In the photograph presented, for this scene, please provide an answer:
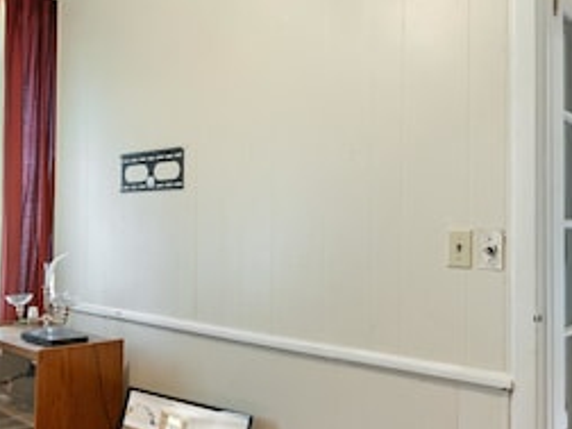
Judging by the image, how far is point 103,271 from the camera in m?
3.08

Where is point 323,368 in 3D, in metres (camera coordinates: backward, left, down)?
(-2.28, -0.12, 0.56)

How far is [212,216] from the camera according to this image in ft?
8.58

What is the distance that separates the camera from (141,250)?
2.90 meters

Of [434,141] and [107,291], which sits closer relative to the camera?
[434,141]

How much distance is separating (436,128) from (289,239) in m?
0.65

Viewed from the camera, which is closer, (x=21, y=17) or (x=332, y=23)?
(x=332, y=23)

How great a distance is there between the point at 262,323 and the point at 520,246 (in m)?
0.97

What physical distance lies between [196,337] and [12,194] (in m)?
1.43

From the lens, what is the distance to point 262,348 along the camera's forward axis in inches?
95.8

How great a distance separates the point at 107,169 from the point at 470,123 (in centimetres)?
181

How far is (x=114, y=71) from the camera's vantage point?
121 inches

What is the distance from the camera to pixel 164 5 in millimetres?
2859

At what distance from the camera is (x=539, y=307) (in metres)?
1.90

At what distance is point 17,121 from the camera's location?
10.8ft

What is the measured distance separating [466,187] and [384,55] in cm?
52

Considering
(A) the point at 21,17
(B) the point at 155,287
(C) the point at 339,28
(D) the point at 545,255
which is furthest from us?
(A) the point at 21,17

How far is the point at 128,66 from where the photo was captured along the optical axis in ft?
9.89

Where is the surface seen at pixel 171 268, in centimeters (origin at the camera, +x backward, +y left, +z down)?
(-276, 53, 25)

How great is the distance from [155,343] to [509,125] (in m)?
1.72

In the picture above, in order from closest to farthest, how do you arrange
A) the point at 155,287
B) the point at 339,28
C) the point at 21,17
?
the point at 339,28, the point at 155,287, the point at 21,17

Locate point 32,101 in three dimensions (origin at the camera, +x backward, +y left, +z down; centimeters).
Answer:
(-337, 145, -65)

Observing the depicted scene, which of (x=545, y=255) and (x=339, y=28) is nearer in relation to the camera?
(x=545, y=255)
